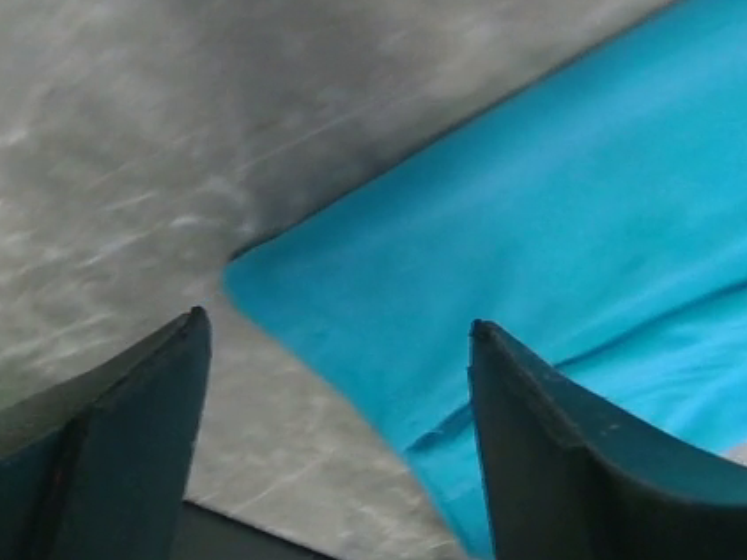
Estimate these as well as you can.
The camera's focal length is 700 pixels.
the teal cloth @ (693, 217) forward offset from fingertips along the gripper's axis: 81 millimeters
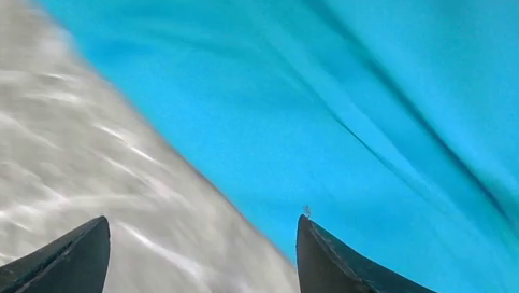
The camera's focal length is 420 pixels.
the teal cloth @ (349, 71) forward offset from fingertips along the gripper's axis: 141 millimeters
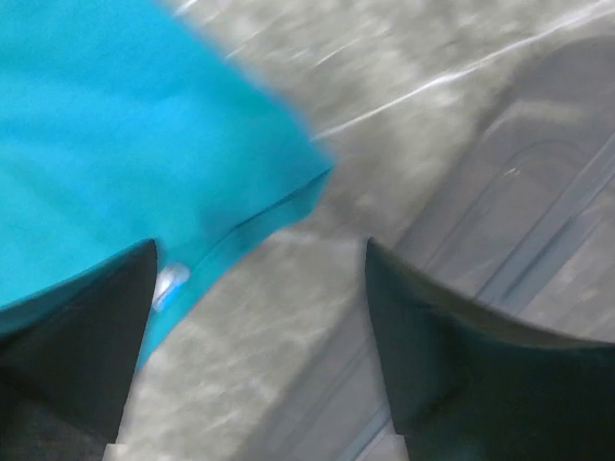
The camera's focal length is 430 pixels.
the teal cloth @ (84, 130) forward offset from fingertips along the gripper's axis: 50 millimeters
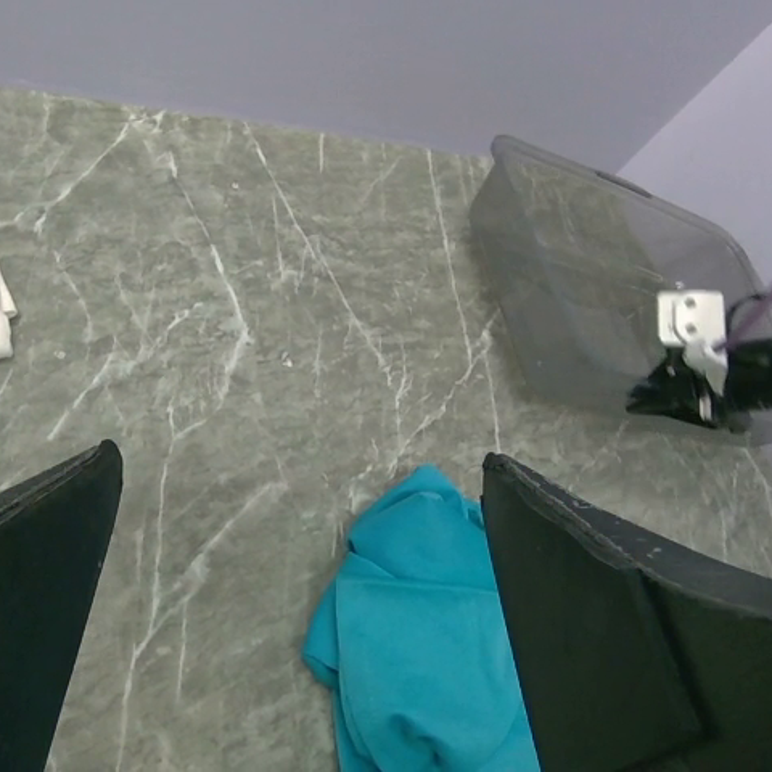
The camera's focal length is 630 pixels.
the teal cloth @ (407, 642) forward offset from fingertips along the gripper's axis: 45 millimeters
